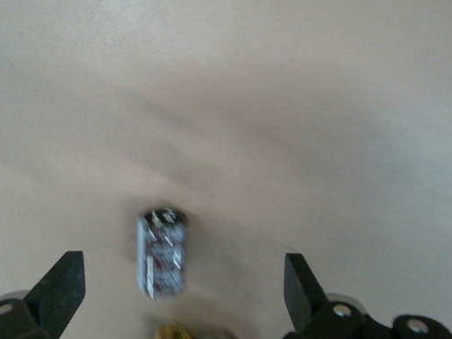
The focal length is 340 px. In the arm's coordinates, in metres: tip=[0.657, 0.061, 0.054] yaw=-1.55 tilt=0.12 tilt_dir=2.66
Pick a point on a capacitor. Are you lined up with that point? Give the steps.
Capacitor: at (161, 252)
Spot straight below the gripper: (194, 221)
Error right in the picture ≈ -0.018 m
Error up in the picture ≈ -0.011 m
Picture right, in the arm's axes = (cos(yaw), sin(yaw)) = (cos(-1.55), sin(-1.55)) = (0.021, -1.000)
Picture up, in the arm's axes = (-sin(yaw), cos(yaw)) = (1.000, 0.021)
Move = error right · picture right + error up · picture up = -0.018 · (0.021, -1.000) + (-0.011) · (1.000, 0.021) = (-0.011, 0.018) m
Goal = tip + move = (0.657, 0.061) + (-0.011, 0.018) = (0.646, 0.079) m
Distance to move = √((-0.011)² + 0.018²) = 0.021 m
Lined up (within 0.02 m)? 0.021 ≥ 0.02, so no
